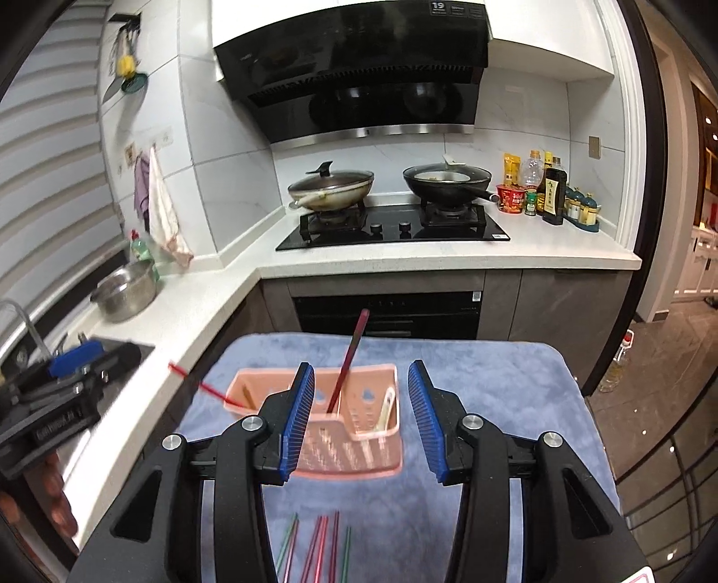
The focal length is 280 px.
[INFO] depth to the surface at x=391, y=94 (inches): 32.6
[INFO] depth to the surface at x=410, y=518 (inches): 9.7
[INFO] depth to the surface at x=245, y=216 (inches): 38.0
